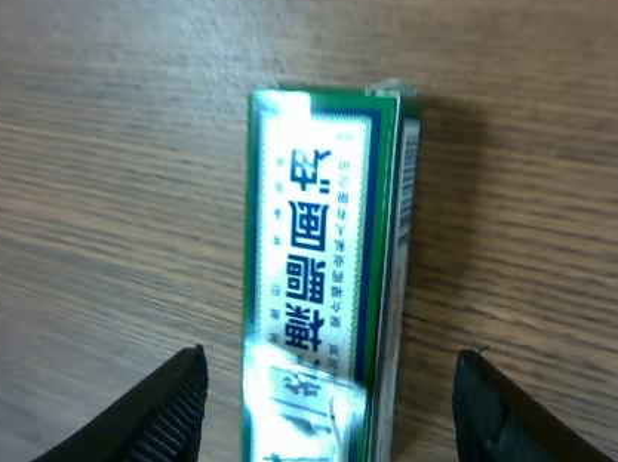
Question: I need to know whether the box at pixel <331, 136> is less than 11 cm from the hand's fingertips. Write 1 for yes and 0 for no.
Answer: 1

